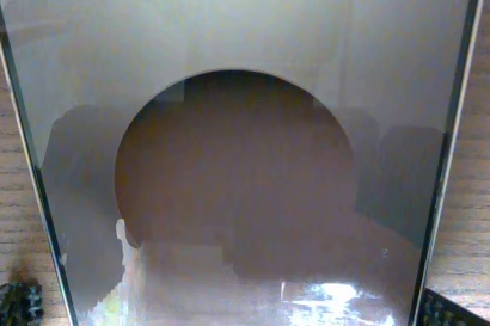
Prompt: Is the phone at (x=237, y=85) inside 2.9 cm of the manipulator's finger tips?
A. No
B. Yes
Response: A.

